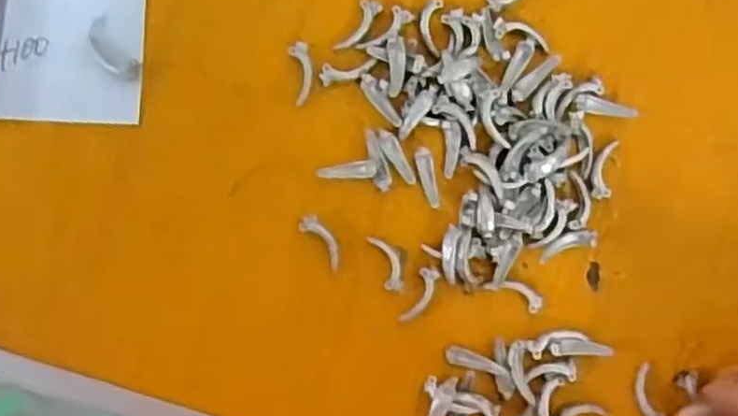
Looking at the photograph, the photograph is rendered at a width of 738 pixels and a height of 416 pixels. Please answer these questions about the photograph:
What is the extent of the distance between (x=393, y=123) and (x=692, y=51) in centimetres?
10.4

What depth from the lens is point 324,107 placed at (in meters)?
0.25

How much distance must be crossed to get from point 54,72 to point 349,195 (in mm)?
105

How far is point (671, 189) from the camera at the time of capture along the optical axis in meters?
0.24

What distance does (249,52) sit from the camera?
0.25 metres

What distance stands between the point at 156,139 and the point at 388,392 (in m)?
0.12

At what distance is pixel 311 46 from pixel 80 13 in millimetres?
76

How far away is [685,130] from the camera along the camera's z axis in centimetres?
24.5

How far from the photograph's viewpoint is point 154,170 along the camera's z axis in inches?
9.84

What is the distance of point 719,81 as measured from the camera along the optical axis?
0.24 meters

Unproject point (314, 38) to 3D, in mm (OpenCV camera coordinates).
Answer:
(-18, -57, 248)

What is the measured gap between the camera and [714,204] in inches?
9.60

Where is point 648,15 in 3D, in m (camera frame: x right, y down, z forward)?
(0.094, -0.065, 0.244)

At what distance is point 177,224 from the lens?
0.826 ft

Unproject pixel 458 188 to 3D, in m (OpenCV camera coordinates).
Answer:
(0.030, -0.007, 0.246)

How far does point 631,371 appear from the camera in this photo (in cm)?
24.6

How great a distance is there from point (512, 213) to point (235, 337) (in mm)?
102

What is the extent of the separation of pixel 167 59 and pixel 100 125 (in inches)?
1.23
